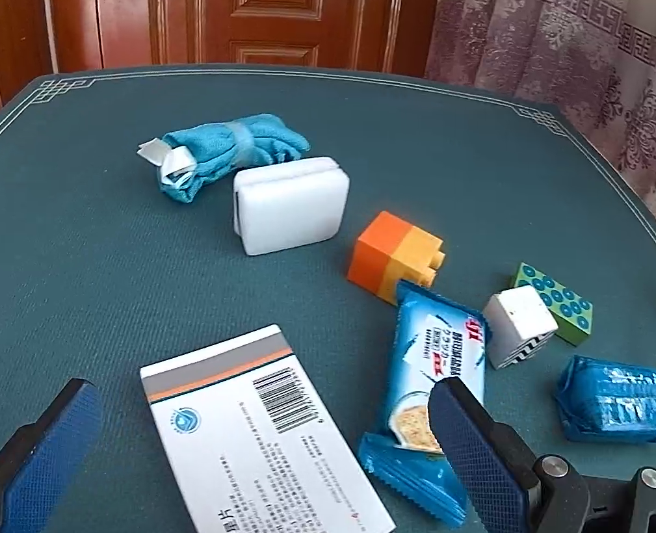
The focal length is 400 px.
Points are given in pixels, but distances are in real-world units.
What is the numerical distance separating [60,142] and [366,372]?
322mm

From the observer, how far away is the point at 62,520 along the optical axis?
110 mm

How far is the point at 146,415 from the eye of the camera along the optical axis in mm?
152

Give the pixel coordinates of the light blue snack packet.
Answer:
(430,376)

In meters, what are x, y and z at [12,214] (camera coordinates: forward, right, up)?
(0.221, -0.225, 0.039)

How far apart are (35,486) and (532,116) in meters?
0.609

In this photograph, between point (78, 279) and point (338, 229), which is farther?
point (338, 229)

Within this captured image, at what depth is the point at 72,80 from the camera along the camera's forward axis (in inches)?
15.45

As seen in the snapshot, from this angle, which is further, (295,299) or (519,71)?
(519,71)

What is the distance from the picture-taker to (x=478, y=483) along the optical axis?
82 millimetres

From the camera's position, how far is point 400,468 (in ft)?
0.463

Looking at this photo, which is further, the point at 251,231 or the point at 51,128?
the point at 51,128

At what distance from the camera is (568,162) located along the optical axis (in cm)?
40.3

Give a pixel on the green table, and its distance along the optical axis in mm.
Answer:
(70,277), 195 mm

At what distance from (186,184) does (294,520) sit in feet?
0.642

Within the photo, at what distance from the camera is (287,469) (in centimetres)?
13.0

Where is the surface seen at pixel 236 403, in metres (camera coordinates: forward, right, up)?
(0.145, -0.034, -0.053)

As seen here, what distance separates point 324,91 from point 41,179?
0.995ft

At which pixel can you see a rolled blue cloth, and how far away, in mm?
(226,153), 243 mm

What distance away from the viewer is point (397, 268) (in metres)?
0.200
